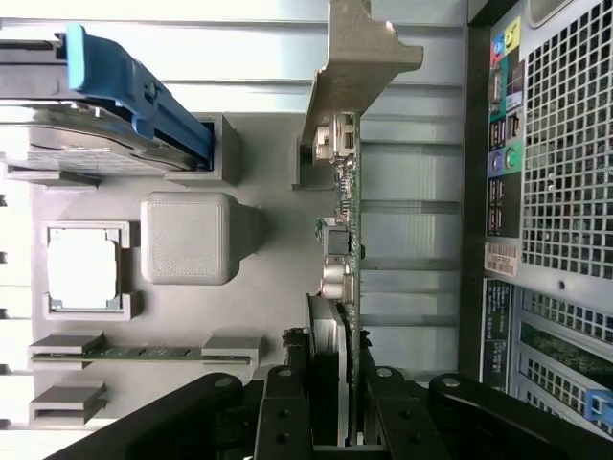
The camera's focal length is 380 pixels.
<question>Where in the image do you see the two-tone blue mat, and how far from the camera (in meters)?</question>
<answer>This photo doesn't show any two-tone blue mat.</answer>
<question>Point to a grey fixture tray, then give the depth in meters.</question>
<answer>(278, 287), 0.26 m</answer>
